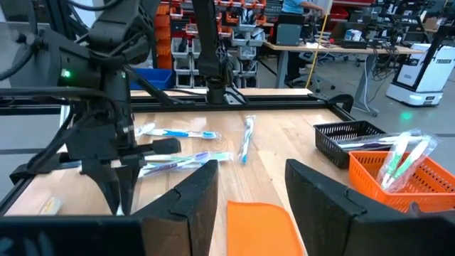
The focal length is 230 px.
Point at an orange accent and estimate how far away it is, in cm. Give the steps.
Pixel: (261, 231)
Opposite edges: (227, 228), (293, 228)
Size in the image = 293 - 227 = 66 px
Physical size ≈ 10.0 cm
Distance = focal length × physical size / size in the image = 230 × 10.0 / 66 = 34.8 cm
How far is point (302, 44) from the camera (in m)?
2.245
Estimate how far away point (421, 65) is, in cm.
285.4
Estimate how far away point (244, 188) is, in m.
0.410
